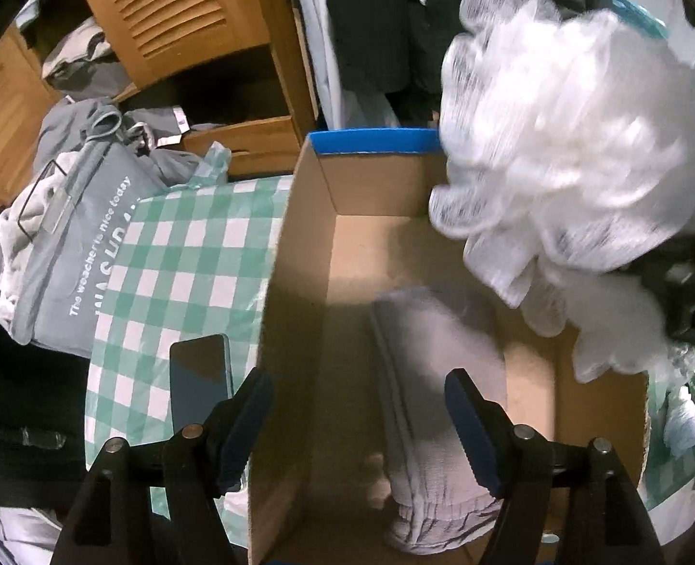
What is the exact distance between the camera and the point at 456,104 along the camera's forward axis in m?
0.079

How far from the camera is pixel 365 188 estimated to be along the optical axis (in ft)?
0.858

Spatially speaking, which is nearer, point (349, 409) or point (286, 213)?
point (286, 213)

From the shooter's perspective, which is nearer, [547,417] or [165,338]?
[547,417]

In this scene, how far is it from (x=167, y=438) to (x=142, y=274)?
0.203 m

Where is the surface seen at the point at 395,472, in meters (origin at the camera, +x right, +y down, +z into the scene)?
(0.032, 0.129, 0.169)

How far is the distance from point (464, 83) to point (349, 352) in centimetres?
21.6

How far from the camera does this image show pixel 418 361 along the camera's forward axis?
201 mm

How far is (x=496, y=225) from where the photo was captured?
95 mm

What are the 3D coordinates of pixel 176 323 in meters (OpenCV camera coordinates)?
(-0.191, 0.044, 0.288)

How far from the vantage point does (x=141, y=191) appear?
38.2 centimetres

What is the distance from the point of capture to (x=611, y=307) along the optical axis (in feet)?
0.234

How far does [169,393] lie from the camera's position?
256 mm

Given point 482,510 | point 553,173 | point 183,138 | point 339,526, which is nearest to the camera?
point 553,173

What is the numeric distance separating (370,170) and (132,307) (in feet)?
1.050

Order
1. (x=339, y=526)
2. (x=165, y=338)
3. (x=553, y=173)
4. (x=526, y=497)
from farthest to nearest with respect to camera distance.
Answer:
(x=165, y=338) > (x=339, y=526) > (x=553, y=173) > (x=526, y=497)

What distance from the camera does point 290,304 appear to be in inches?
7.41

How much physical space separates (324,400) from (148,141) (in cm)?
82.1

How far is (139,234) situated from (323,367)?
1.048ft

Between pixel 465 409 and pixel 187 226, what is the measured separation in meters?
0.363

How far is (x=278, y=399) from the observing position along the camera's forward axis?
163 mm

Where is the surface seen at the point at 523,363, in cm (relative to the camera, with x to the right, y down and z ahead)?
(15.4, 7.0, 21.8)

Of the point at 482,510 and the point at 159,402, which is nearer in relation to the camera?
the point at 482,510
